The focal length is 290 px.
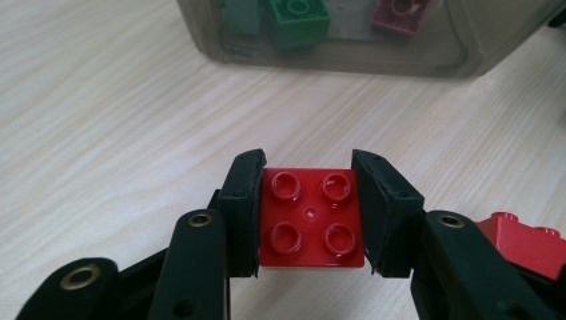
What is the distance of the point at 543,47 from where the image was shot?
20.8 centimetres

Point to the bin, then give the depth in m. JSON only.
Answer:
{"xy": [347, 46], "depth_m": 0.164}

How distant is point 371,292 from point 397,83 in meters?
0.128

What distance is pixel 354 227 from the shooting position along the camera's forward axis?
0.091 meters

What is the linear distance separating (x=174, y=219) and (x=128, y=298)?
0.266ft

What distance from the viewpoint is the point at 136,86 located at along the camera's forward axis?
0.178 meters

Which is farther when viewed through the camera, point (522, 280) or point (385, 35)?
point (385, 35)

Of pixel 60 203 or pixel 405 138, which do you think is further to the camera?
pixel 405 138

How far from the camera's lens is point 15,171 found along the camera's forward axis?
0.490 ft

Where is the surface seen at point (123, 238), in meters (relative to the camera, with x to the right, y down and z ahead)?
(-0.075, 0.037, 0.136)

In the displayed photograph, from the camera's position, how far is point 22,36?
193 mm

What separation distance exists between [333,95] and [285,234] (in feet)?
0.377

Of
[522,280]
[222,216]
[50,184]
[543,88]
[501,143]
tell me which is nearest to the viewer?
[522,280]

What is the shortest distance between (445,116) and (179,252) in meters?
0.174

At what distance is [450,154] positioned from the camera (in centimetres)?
16.4

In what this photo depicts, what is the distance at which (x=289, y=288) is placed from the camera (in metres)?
0.129

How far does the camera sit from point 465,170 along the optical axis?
6.29 inches

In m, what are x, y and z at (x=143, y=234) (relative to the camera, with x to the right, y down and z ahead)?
(-0.066, 0.035, 0.137)
